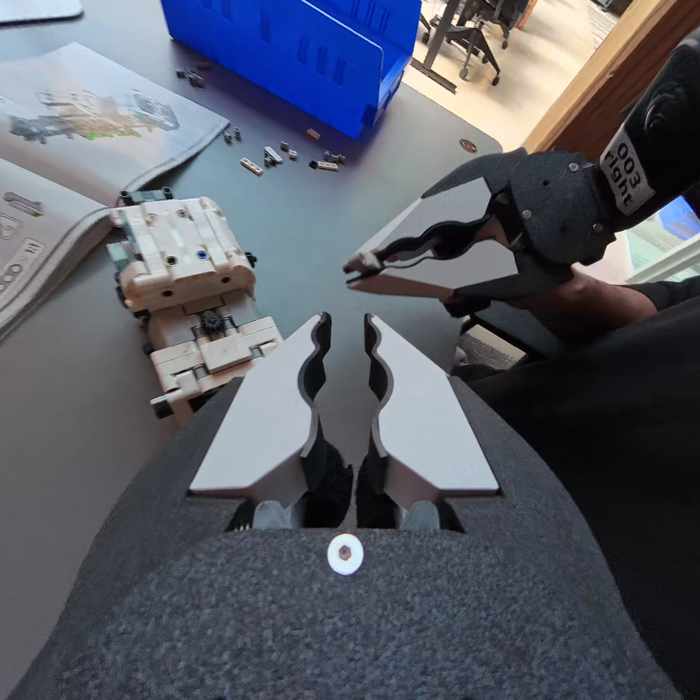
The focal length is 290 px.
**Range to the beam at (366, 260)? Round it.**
7 in

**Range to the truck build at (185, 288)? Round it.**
7 in

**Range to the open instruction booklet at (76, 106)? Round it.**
11 in

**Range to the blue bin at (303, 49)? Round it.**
13 in

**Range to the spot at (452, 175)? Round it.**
7 in

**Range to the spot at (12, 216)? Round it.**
8 in

